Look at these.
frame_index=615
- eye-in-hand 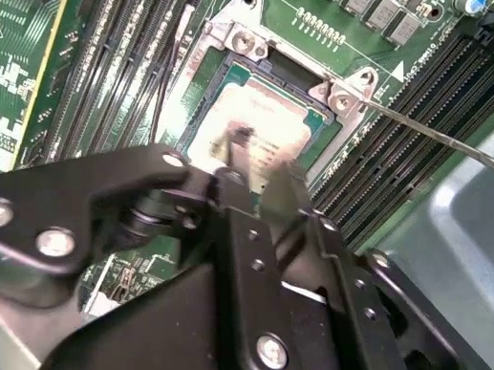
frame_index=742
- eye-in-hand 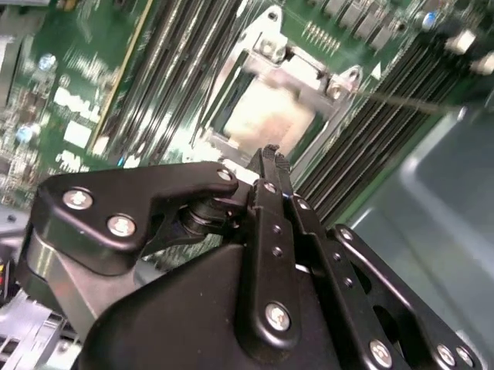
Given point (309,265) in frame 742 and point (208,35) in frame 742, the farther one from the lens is point (208,35) in frame 742.
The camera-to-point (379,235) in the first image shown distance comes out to 0.196 meters.
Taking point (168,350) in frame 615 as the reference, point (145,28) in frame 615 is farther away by 0.078 meters.
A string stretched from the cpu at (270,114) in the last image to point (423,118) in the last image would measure 0.094 meters.
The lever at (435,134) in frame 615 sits 0.117 meters from the camera.
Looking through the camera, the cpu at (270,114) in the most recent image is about 0.175 meters away.
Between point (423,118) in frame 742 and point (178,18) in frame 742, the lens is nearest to point (178,18) in frame 742.
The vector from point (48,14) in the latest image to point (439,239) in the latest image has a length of 0.230 meters.
